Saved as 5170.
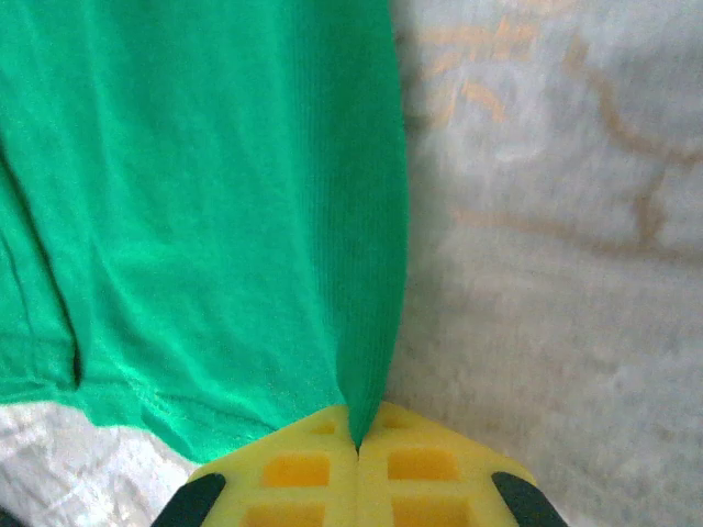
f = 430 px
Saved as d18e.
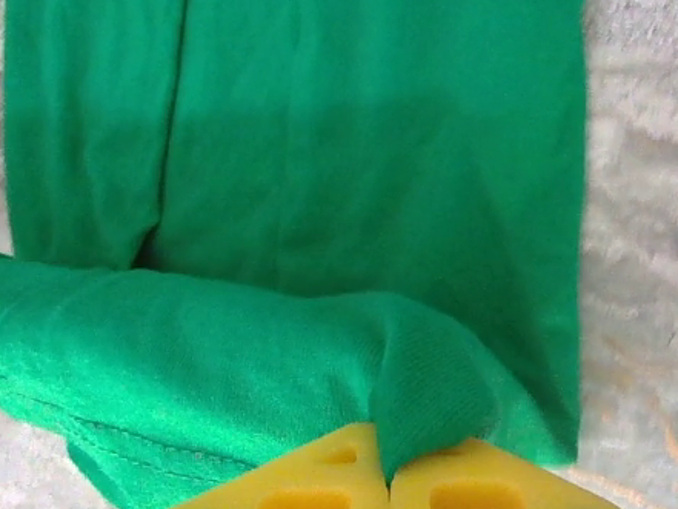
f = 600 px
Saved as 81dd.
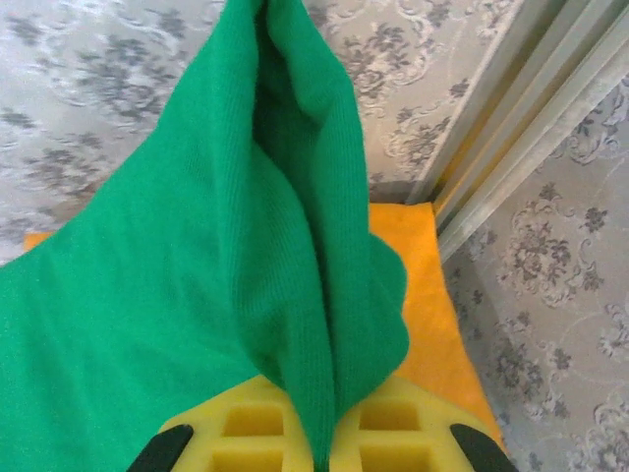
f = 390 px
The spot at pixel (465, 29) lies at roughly 7 inches from the camera.
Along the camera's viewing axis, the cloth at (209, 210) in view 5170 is 4 inches out.
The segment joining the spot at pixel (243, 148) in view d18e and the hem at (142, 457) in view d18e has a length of 4 inches.
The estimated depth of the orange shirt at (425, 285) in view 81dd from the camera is 11 inches.
